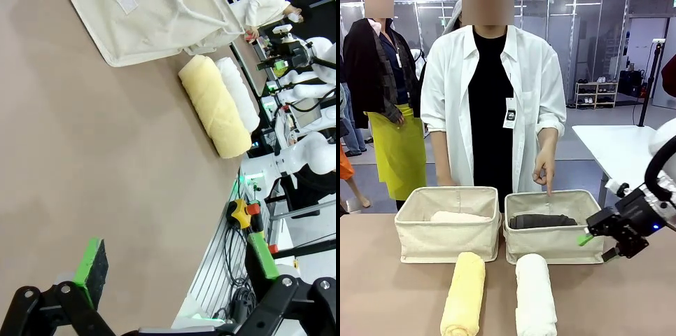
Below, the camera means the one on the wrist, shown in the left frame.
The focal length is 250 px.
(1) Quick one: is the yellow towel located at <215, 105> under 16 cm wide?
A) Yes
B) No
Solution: A
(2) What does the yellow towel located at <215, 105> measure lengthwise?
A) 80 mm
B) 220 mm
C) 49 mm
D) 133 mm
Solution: B
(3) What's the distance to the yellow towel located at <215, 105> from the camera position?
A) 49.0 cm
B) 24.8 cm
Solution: A
